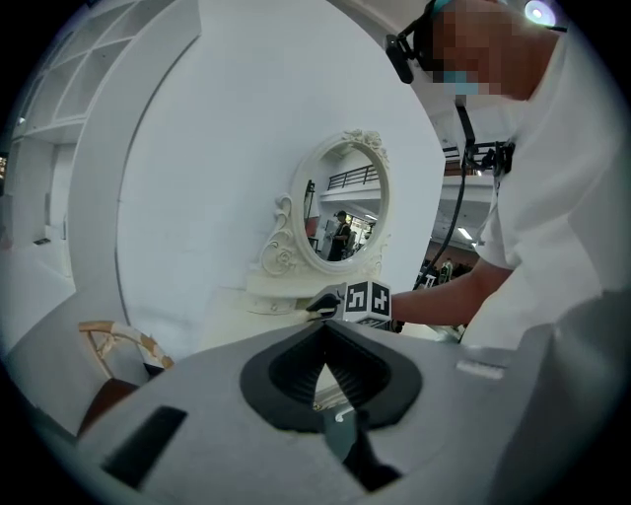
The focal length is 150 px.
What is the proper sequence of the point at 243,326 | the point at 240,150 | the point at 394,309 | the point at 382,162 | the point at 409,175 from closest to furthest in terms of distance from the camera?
the point at 394,309 → the point at 243,326 → the point at 240,150 → the point at 382,162 → the point at 409,175

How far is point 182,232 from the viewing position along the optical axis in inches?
18.43

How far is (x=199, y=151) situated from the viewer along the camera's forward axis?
41.6 cm

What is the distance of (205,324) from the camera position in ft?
1.153

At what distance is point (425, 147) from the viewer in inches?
36.07

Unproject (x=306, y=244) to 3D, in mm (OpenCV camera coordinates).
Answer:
(-55, -33, 618)

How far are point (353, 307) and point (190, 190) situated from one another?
2.220 feet

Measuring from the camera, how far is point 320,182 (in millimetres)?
648

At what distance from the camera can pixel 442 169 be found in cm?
111.4

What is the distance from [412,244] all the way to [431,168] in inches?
27.86

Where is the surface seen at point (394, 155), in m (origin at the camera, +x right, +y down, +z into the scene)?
(0.473, -0.608, 0.779)

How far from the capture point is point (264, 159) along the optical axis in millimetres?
520

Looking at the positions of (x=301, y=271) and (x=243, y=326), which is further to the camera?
(x=301, y=271)

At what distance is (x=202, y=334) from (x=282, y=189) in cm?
57.8

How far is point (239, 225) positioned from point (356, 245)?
0.617 metres

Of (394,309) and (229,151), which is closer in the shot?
(394,309)

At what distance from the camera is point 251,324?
440 millimetres

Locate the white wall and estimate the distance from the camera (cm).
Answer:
(197, 148), 40.9 cm
